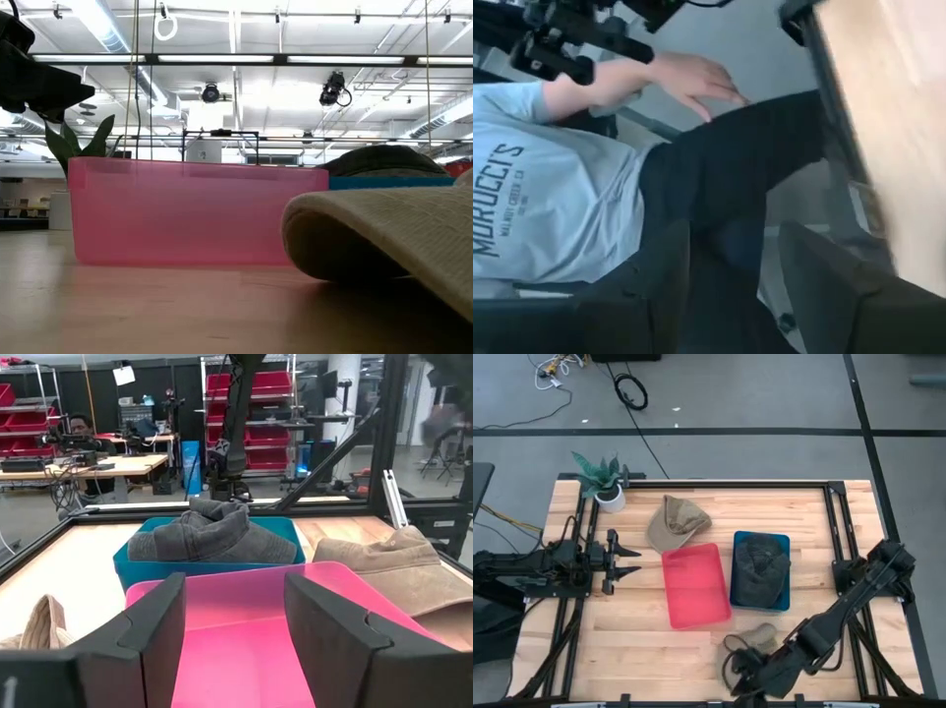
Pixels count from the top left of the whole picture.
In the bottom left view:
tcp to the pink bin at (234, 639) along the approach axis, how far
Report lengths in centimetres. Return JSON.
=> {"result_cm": 21}
